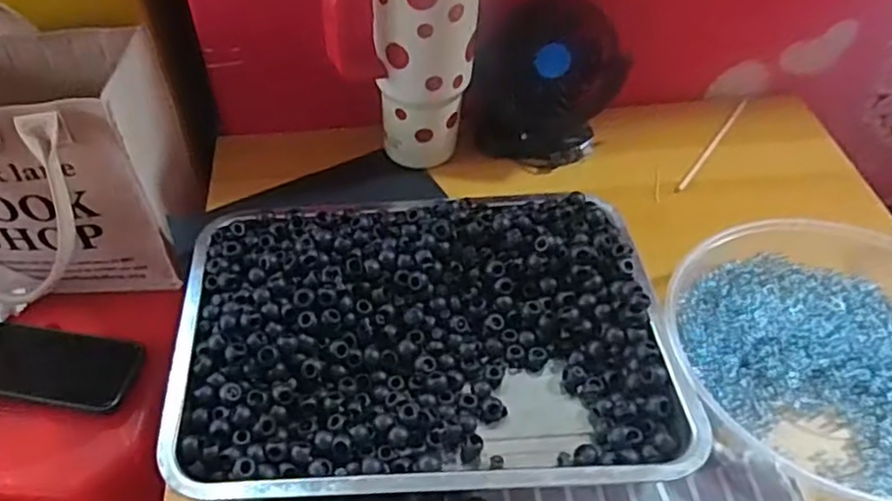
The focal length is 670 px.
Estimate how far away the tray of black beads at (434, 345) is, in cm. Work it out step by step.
Edges: (155, 449), (710, 421)
Physical span: about 40.6 cm
Span in the image = sqrt((710 - 155)^2 + (449 - 421)^2) = 556 px
Distance = focal length * physical span / span in the image = 670 * 40.6 / 556 = 48.9 cm
